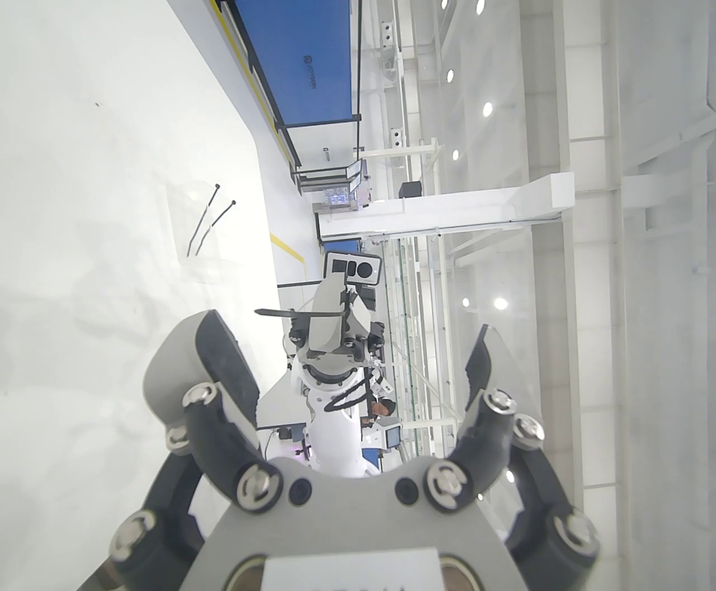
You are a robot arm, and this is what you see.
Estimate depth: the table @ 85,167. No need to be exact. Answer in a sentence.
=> It's roughly 0.2 m from the lens.
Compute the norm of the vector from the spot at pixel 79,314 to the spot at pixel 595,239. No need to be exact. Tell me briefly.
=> Approximately 3.9 m.
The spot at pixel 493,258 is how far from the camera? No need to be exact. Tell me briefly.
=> Estimated at 4.0 m.
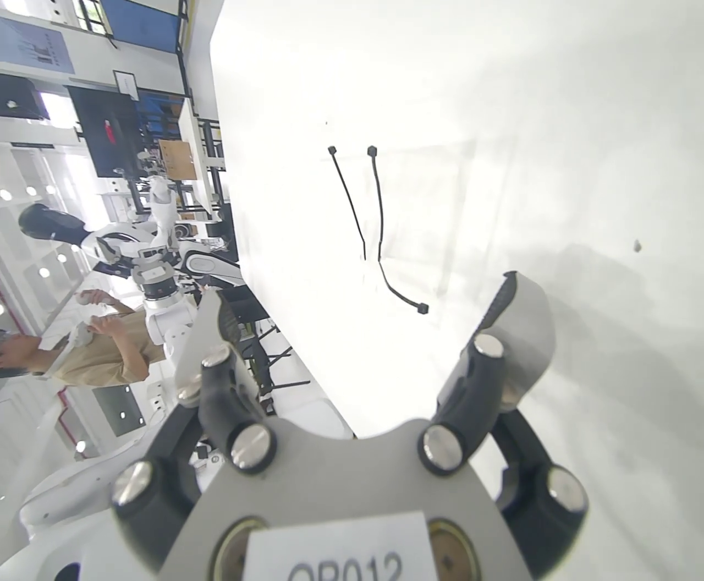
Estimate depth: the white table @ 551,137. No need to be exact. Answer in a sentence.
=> It's roughly 0.1 m from the lens.
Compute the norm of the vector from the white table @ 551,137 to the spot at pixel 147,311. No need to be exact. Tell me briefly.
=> Approximately 0.7 m.
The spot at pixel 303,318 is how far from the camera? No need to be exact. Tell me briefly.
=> Estimated at 0.4 m.
